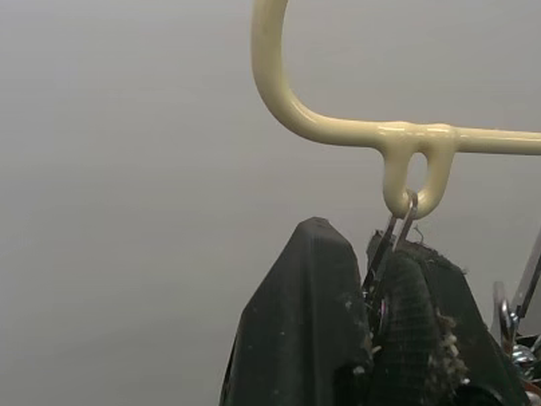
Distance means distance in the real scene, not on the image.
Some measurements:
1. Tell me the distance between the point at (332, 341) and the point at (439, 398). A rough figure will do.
Roughly 15 mm.
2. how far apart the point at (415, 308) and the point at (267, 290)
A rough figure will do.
Roughly 22 mm.
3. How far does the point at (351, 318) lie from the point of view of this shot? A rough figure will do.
Roughly 68 mm.
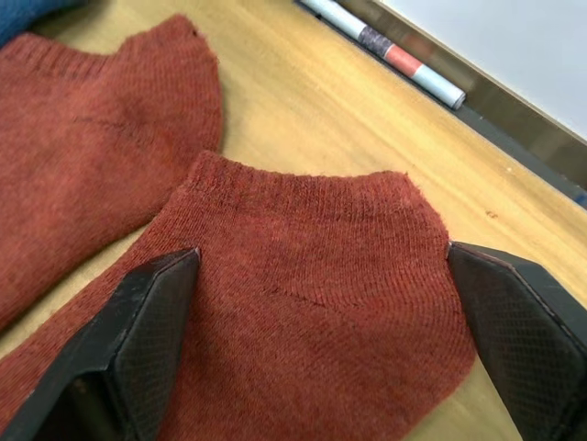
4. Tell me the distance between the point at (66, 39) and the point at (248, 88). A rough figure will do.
Roughly 79 mm.
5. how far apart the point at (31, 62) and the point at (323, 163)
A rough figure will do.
Roughly 114 mm.
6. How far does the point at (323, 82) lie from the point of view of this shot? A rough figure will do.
Roughly 145 mm.
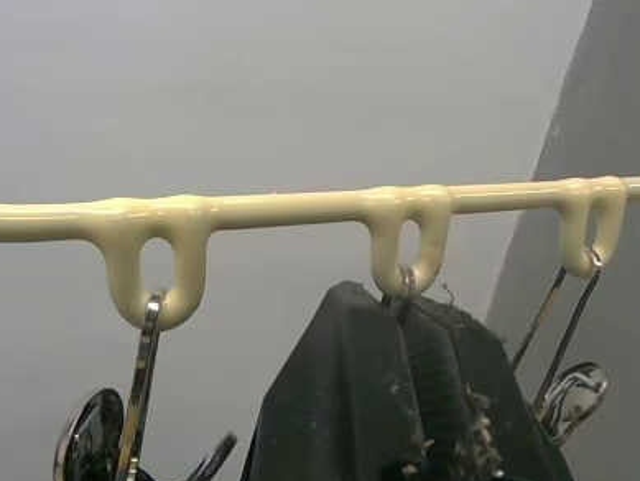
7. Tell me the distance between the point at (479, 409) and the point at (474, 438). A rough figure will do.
Roughly 4 mm.
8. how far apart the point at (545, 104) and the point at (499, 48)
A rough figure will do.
Roughly 110 mm.
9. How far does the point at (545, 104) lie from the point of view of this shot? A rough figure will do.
Roughly 907 mm.
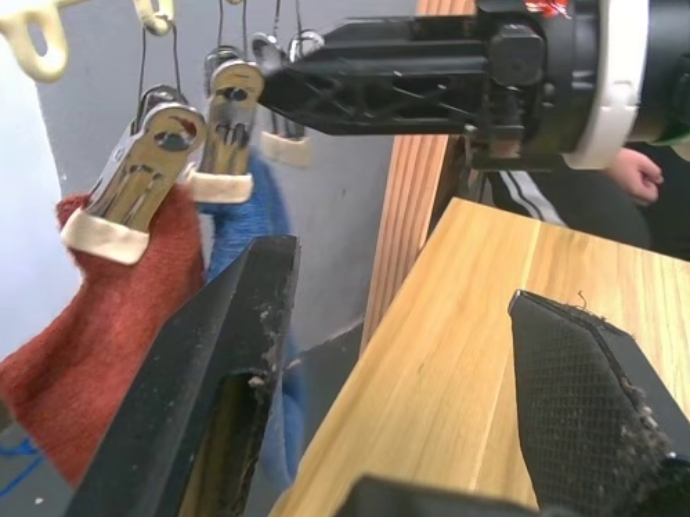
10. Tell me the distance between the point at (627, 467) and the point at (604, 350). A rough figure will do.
Roughly 17 mm.
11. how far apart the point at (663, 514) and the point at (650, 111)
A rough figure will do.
Roughly 128 mm.
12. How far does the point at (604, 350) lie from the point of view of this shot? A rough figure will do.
Roughly 76 mm.
